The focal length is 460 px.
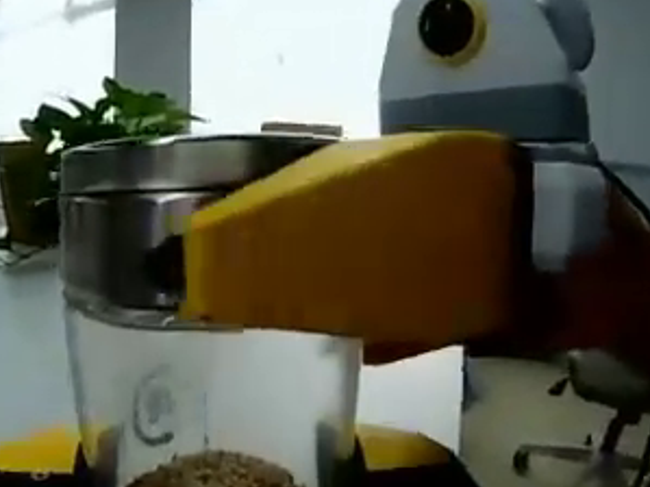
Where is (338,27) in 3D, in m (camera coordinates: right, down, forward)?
(0.111, -1.132, 2.235)

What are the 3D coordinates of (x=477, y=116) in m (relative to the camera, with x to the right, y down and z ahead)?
(0.052, -0.041, 0.142)

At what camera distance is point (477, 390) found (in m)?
1.81

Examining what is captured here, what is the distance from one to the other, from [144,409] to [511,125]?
12.9cm

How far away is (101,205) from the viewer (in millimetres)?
64

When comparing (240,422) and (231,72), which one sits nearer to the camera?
(240,422)

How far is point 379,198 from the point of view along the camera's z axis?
49 mm

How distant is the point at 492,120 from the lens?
138 mm

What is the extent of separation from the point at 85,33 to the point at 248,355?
3526 mm

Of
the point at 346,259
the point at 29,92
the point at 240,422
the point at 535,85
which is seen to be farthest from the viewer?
the point at 29,92

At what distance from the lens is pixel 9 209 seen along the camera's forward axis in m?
0.85

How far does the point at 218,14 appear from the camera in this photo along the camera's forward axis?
2.41 metres

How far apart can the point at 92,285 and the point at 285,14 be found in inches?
101.03

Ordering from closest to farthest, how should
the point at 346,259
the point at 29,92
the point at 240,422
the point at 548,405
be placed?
the point at 346,259 < the point at 240,422 < the point at 548,405 < the point at 29,92

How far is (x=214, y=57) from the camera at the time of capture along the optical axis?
97.43 inches

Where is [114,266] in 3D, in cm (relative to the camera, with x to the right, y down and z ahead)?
(-3.2, 0.4, 6.4)

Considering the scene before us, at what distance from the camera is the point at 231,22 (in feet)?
7.87

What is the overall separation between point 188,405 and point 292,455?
0.02 meters

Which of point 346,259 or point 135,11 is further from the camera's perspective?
point 135,11

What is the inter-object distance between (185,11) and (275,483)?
2.85 metres

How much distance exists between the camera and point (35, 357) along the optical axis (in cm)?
42.0

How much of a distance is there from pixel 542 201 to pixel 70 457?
0.11 metres

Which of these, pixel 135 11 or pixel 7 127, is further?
pixel 7 127
